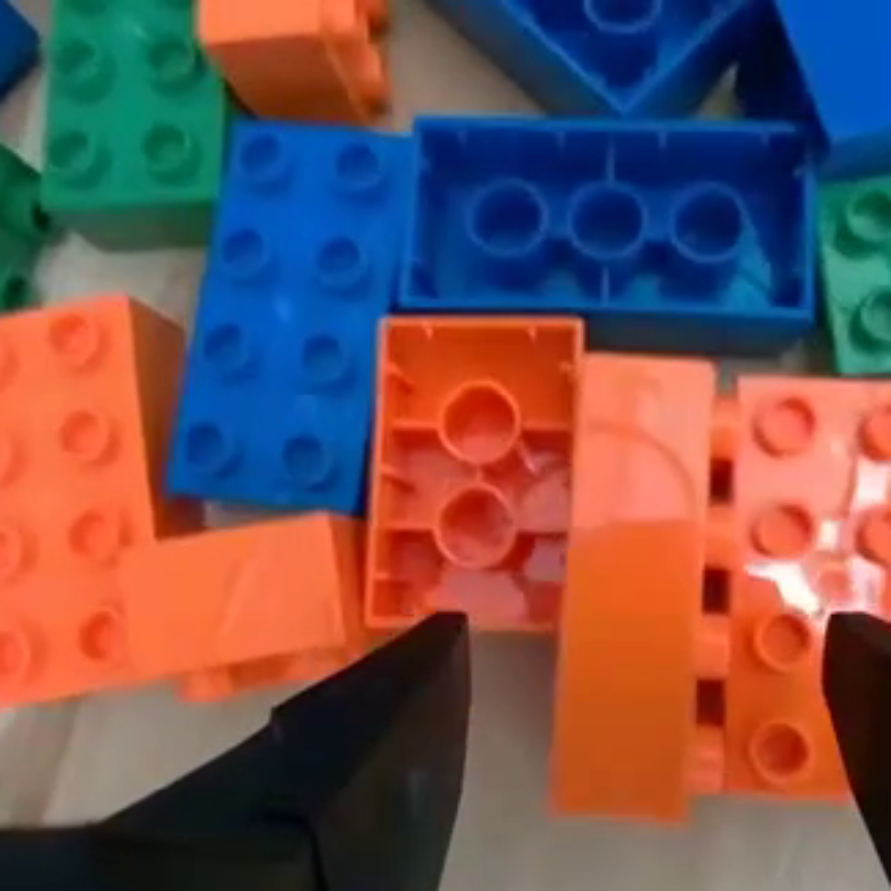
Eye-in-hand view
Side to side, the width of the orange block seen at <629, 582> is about 0.02 m.
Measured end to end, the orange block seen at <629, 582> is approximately 0.06 m.
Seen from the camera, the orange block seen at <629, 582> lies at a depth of 0.12 m.
